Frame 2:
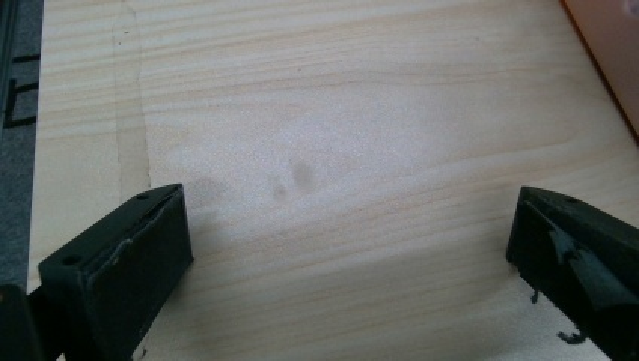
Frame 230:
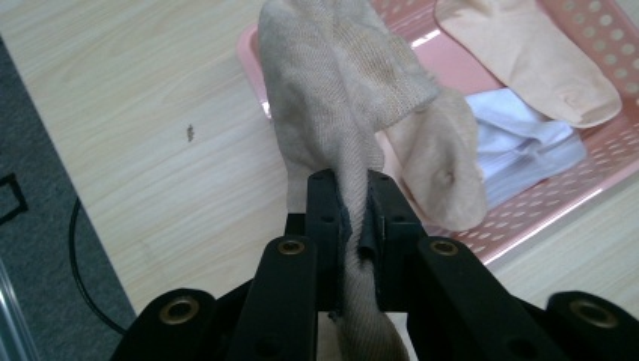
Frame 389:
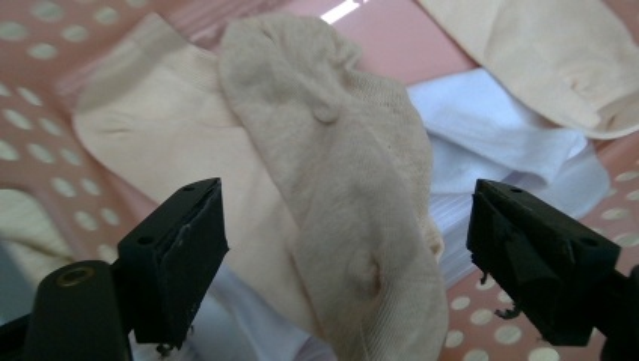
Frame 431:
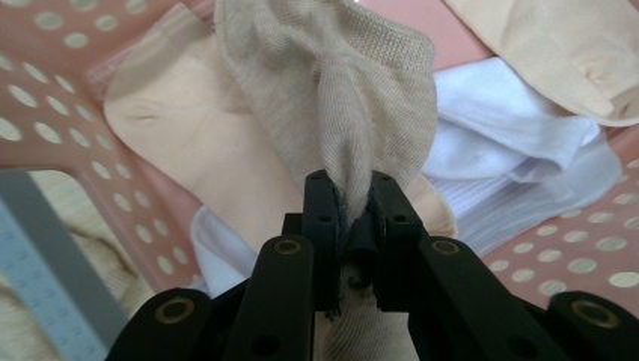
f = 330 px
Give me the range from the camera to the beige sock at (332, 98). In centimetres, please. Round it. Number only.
10
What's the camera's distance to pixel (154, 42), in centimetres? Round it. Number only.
16
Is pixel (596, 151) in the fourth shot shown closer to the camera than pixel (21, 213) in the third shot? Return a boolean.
false
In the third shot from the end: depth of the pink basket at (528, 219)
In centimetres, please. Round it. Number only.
22
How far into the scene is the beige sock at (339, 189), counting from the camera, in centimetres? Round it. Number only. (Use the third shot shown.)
13
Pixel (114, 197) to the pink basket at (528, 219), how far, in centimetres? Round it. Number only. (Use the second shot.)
33
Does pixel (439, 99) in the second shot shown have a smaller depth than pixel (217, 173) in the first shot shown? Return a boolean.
false
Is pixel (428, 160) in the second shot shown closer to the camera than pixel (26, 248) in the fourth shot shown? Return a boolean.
false
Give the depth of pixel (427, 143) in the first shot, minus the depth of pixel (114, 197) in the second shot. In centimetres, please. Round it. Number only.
-18
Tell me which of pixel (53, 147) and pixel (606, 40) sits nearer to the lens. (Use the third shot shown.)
pixel (53, 147)
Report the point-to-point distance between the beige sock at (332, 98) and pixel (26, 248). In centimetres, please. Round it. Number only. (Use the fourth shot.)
9
